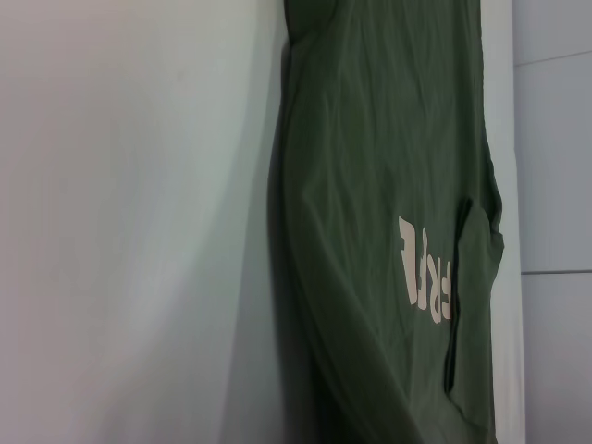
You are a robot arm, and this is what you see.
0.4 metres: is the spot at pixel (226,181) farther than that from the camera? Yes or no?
No

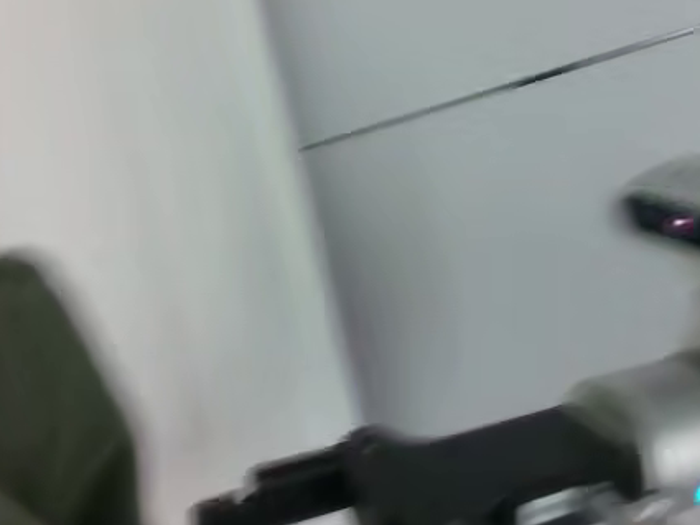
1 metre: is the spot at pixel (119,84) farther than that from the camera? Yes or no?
No

